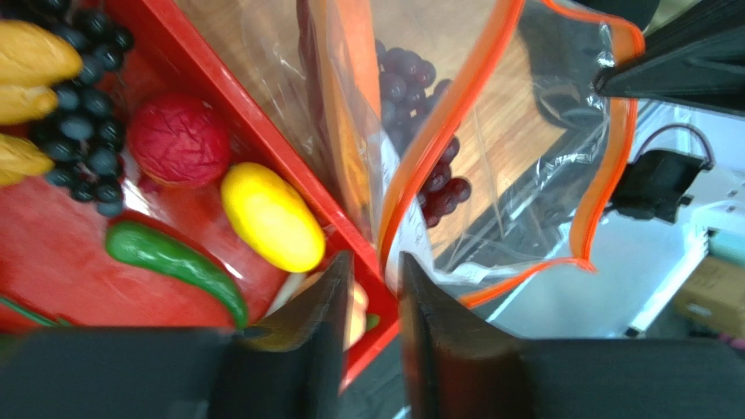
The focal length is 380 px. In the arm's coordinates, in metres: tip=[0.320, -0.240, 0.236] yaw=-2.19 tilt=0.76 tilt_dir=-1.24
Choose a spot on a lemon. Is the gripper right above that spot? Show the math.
Lemon: at (270, 217)
Going straight down, the gripper lands at: (274, 186)
Error right in the image ≈ -0.005 m
Error up in the image ≈ -0.024 m
Image right, in the arm's axes = (cos(yaw), sin(yaw)) = (cos(-2.19), sin(-2.19)) = (-0.580, -0.814)
Image up, in the arm's axes = (-sin(yaw), cos(yaw)) = (0.814, -0.580)
Move = error right × image right + error up × image up = -0.005 × (-0.580, -0.814) + (-0.024) × (0.814, -0.580) = (-0.017, 0.018) m
Goal = tip + move = (0.320, -0.240) + (-0.017, 0.018) = (0.303, -0.222) m
Distance to move = √((-0.017)² + 0.018²) = 0.025 m
Lined up (within 0.02 m)? 0.025 ≥ 0.02, so no
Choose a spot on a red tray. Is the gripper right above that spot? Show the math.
Red tray: at (63, 278)
Going straight down, the gripper lands at: (274, 186)
Error right in the image ≈ -0.151 m
Error up in the image ≈ -0.069 m
Image right, in the arm's axes = (cos(yaw), sin(yaw)) = (cos(-2.19), sin(-2.19)) = (-0.580, -0.814)
Image up, in the arm's axes = (-sin(yaw), cos(yaw)) = (0.814, -0.580)
Move = error right × image right + error up × image up = -0.151 × (-0.580, -0.814) + (-0.069) × (0.814, -0.580) = (0.031, 0.163) m
Goal = tip + move = (0.320, -0.240) + (0.031, 0.163) = (0.351, -0.077) m
Distance to move = √(0.031² + 0.163²) = 0.166 m
Lined up (within 0.02 m)? 0.166 ≥ 0.02, so no
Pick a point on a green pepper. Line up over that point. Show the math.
Green pepper: at (143, 248)
Going straight down, the gripper lands at: (274, 186)
Error right in the image ≈ -0.094 m
Error up in the image ≈ -0.045 m
Image right, in the arm's axes = (cos(yaw), sin(yaw)) = (cos(-2.19), sin(-2.19)) = (-0.580, -0.814)
Image up, in the arm's axes = (-sin(yaw), cos(yaw)) = (0.814, -0.580)
Move = error right × image right + error up × image up = -0.094 × (-0.580, -0.814) + (-0.045) × (0.814, -0.580) = (0.018, 0.103) m
Goal = tip + move = (0.320, -0.240) + (0.018, 0.103) = (0.338, -0.137) m
Distance to move = √(0.018² + 0.103²) = 0.105 m
Lined up to begin with (within 0.02 m)? 0.105 ≥ 0.02, so no
